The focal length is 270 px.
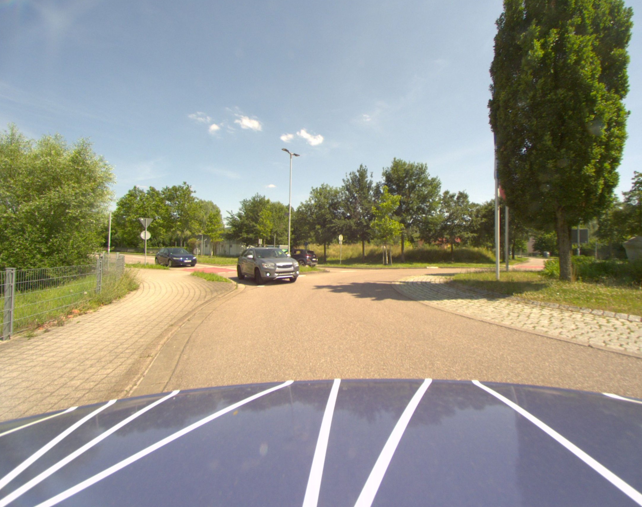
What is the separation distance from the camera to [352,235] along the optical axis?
32.7m

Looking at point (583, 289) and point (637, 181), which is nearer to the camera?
point (583, 289)

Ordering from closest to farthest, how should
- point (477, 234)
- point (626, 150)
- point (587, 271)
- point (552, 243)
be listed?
point (626, 150) < point (587, 271) < point (477, 234) < point (552, 243)

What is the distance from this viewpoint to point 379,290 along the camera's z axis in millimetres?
9928

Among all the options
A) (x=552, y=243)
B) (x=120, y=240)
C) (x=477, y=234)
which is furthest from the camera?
(x=120, y=240)

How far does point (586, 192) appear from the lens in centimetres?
616

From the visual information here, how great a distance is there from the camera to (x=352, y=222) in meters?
29.8

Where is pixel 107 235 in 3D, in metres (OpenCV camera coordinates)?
(-9.44, -0.81, 12.68)

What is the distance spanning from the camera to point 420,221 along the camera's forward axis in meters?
33.3

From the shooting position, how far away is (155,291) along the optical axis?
9973 millimetres

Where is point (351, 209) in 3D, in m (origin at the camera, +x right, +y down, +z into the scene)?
(3.73, -5.12, 30.88)

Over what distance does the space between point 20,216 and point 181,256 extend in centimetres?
952

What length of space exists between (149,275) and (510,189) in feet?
55.8

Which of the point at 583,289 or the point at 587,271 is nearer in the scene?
the point at 583,289

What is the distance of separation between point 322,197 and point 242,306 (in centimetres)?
2618

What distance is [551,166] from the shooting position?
6185 millimetres

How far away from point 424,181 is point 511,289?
2521 cm

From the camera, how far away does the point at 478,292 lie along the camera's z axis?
8101 mm

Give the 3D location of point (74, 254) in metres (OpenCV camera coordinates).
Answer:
(-10.47, 0.03, 12.29)

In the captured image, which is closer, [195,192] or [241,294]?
[241,294]

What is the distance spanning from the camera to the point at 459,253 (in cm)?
3451

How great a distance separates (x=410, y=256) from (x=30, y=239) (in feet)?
110

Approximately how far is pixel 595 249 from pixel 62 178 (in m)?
75.2
